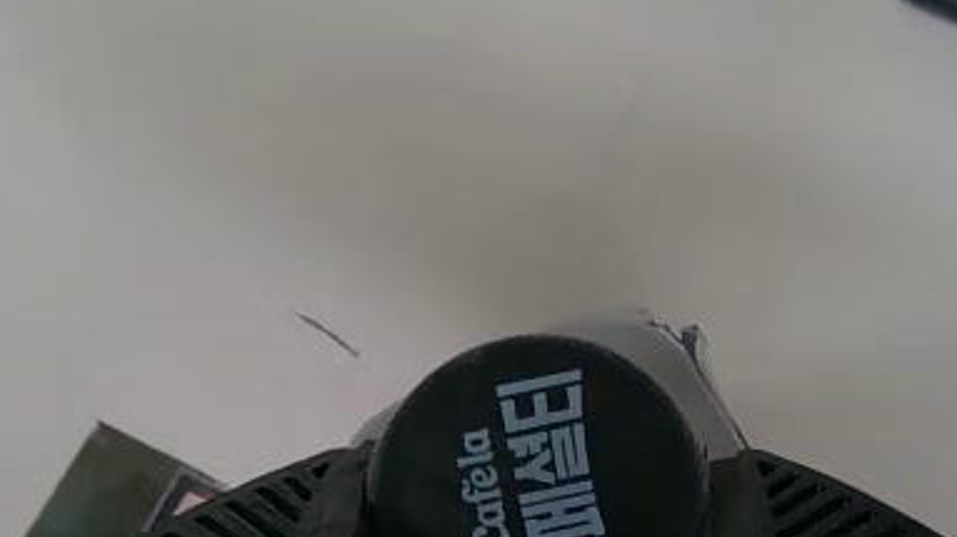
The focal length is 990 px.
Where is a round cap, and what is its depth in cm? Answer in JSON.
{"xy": [540, 468], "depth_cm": 11.0}
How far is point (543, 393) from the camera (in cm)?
11.1
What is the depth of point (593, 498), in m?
0.109
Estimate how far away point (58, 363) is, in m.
0.302
